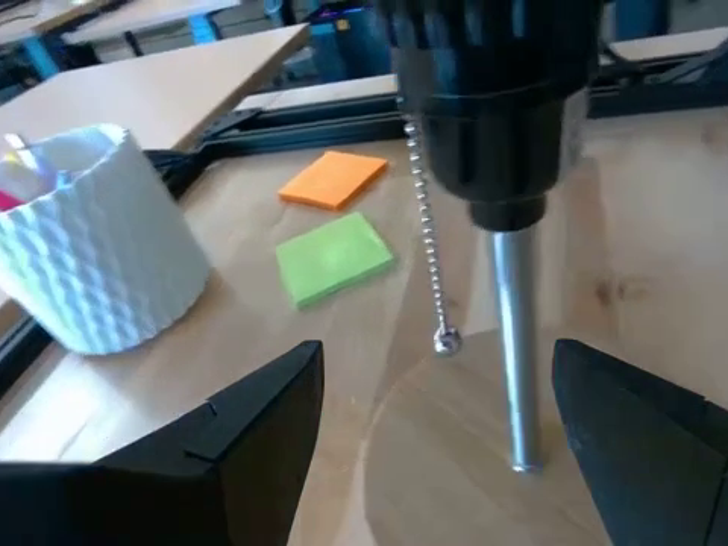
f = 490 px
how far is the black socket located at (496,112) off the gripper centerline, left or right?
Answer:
Right: 0.8cm.
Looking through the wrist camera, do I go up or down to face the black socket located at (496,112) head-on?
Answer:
Up.
